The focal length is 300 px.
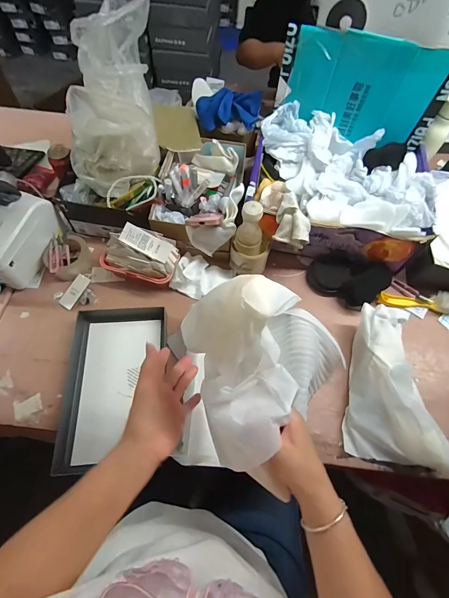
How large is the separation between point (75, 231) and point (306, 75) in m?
0.643

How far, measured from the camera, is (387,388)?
1.783 feet

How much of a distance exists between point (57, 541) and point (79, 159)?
0.694 metres

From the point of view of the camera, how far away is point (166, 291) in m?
0.695

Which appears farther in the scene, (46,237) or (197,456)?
(46,237)

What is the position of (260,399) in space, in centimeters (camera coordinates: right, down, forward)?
(4.3, 12.1, 36.4)

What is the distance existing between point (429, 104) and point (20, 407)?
3.406ft

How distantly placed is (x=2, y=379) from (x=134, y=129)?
1.854 ft

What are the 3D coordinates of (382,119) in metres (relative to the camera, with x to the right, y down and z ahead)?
(0.356, -0.402, 0.683)

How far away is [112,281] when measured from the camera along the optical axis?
711 millimetres

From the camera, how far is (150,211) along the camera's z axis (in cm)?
67.1

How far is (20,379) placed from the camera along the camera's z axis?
60.3 centimetres

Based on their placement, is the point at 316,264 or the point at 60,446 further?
the point at 316,264

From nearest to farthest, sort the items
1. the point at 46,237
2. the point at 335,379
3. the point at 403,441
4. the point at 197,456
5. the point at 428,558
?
the point at 197,456, the point at 403,441, the point at 335,379, the point at 46,237, the point at 428,558

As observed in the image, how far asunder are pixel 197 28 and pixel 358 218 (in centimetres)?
65.6

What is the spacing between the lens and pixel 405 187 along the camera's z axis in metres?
0.633

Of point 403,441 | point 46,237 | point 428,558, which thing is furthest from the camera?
point 428,558

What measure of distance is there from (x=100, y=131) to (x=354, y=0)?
1.745 feet

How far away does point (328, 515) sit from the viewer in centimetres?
33.1

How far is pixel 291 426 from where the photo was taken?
368 millimetres

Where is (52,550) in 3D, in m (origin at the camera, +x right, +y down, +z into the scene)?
(-0.172, 0.252, 0.304)

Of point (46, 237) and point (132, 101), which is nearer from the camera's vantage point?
point (132, 101)

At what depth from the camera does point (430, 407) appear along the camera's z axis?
2.019 ft
